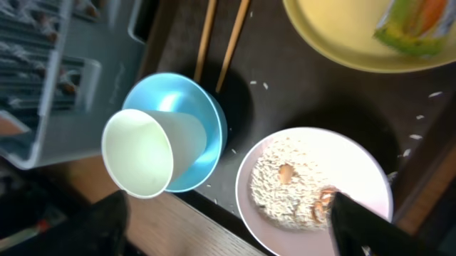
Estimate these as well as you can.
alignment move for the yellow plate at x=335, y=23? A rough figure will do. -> Right by 0.10 metres, up by 0.07 metres
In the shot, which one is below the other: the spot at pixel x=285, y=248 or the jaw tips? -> The spot at pixel x=285, y=248
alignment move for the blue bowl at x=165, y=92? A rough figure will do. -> Left by 0.07 metres, up by 0.00 metres
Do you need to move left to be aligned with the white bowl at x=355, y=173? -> No
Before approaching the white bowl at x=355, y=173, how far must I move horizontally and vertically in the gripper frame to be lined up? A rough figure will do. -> Right by 0.11 metres, down by 0.04 metres
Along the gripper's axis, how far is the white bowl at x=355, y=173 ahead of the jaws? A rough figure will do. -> 0.09 metres
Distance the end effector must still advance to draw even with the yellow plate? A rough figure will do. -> 0.15 metres
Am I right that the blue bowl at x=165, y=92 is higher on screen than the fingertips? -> Yes
